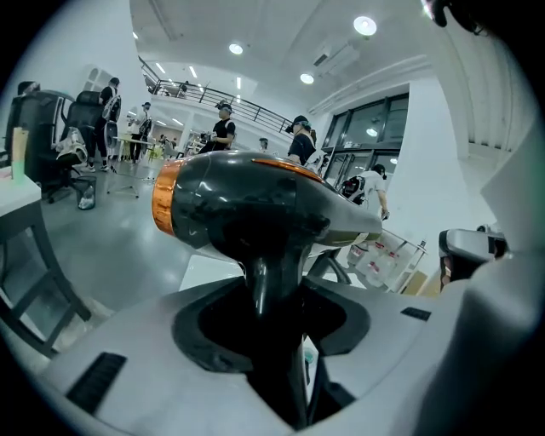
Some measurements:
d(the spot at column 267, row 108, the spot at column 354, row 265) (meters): 6.59
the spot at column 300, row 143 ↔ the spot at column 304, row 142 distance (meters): 0.04
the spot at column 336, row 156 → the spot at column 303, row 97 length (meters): 3.45
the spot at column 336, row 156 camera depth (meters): 3.97
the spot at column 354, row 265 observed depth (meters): 1.75
